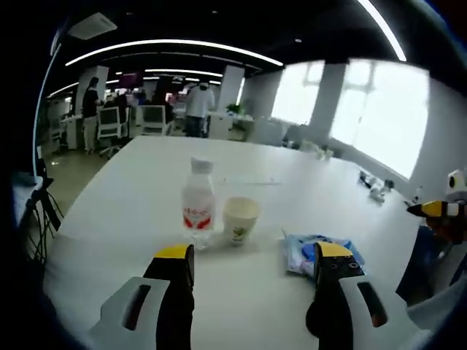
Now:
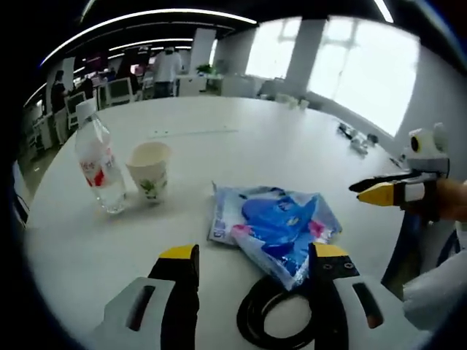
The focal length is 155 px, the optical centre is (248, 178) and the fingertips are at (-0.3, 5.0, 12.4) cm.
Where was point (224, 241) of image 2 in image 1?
[296, 271]
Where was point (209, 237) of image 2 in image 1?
[286, 269]
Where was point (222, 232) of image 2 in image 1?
[295, 266]
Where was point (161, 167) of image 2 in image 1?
[256, 219]
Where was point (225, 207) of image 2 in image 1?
[292, 249]
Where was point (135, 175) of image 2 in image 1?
[230, 222]
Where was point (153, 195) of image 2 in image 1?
[240, 238]
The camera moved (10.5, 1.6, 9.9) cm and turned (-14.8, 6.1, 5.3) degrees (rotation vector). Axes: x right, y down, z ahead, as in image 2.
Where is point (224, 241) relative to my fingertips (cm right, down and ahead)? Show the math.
Same point in image 1: (296, 271)
Lens distortion: too large to triangulate
Estimated depth: about 18.4 cm
Right of the camera: about -3.0 cm
Down from the camera: about 8.0 cm
Offset = (right, down, depth) - fingertips = (-3.0, 8.0, 18.4) - (-0.3, 5.0, 12.4) = (-2.7, 3.0, 6.0) cm
Between the fingers? no
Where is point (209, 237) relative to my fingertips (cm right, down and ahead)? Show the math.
Same point in image 1: (286, 269)
Lens distortion: too large to triangulate
Estimated depth: about 18.3 cm
Right of the camera: about -5.0 cm
Down from the camera: about 7.4 cm
Offset = (right, down, depth) - fingertips = (-5.0, 7.4, 18.3) - (-0.3, 5.0, 12.4) = (-4.7, 2.4, 5.9) cm
Between the fingers? no
